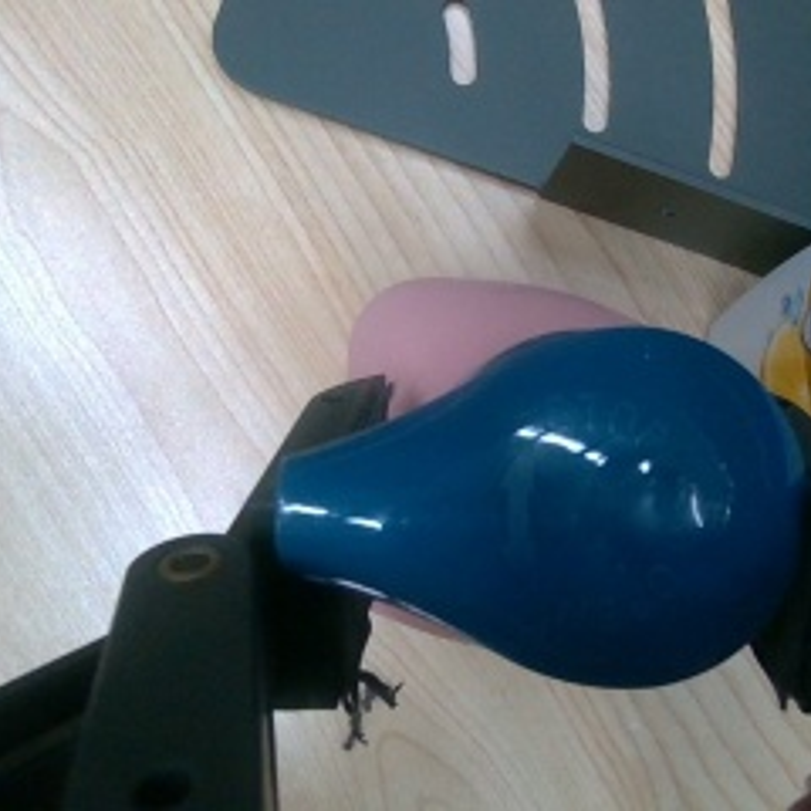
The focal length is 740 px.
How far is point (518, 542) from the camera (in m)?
0.075
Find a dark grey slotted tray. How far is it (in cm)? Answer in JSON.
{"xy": [346, 59], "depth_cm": 20.9}
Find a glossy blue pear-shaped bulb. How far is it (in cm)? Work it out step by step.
Position in the image: (566, 511)
Edge pixels: (278, 506), (799, 506)
Size in the image = 799 − 278 = 521 px
Actual size ≈ 5.5 cm
Distance = focal length × actual size / size in the image = 740 × 5.5 / 521 = 7.8 cm
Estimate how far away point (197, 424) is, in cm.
20.3
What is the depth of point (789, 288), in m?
0.176
